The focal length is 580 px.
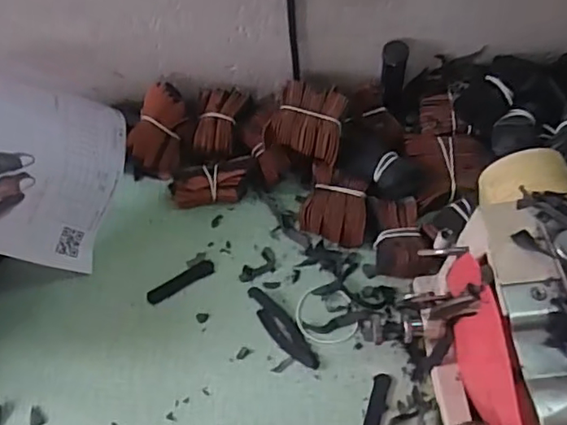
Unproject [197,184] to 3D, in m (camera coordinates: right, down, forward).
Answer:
(-0.081, -0.027, 0.542)

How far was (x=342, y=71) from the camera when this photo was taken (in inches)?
23.16

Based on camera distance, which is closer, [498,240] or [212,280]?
[498,240]

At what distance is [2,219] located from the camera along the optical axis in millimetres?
455

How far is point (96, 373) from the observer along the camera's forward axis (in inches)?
19.11

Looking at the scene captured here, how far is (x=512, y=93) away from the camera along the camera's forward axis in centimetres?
54.5

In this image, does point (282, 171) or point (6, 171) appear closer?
point (6, 171)

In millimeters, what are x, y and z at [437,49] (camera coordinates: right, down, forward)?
(144, -153, 553)

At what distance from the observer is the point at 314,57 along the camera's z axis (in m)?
0.56

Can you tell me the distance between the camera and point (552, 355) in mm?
349

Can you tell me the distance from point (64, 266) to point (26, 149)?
109mm

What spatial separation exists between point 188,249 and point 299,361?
14.7cm

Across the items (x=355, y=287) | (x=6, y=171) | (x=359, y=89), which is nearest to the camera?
(x=6, y=171)

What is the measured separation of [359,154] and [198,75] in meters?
0.17

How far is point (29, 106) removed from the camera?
0.49 meters

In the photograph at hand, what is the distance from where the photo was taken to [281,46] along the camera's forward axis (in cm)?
53.5

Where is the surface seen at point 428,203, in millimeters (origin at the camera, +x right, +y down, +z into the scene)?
(132, -8, 530)

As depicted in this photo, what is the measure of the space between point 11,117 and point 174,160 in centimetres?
15.0

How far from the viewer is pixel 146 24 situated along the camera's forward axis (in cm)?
50.3

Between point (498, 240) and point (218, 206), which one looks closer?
point (498, 240)

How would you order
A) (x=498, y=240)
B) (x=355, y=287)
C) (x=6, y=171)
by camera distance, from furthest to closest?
(x=355, y=287)
(x=6, y=171)
(x=498, y=240)

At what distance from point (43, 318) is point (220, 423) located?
0.19 metres

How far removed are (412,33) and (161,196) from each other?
0.28 m
